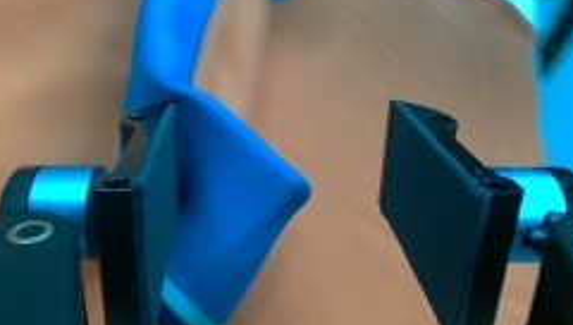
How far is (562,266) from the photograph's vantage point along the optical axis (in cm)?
7.1

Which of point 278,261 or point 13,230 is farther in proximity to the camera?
point 278,261

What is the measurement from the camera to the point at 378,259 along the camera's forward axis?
183mm

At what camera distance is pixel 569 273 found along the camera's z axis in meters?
0.069

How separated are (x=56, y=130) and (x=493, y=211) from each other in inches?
4.45

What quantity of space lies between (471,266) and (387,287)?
0.102 m

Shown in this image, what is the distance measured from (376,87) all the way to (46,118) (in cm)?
15.0

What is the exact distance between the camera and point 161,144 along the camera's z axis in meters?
0.089

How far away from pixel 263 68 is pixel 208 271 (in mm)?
104

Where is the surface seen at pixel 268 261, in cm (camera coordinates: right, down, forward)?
(-0.6, 3.0, 15.9)

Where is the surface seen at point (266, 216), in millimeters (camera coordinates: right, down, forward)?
(-6, 14, 134)

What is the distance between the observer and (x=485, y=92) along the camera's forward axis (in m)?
0.292

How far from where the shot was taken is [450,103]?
266mm

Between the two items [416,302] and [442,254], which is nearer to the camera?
[442,254]

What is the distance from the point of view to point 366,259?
18.0cm

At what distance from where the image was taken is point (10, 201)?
0.248ft

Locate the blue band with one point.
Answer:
(225, 199)

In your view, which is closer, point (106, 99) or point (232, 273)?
point (232, 273)
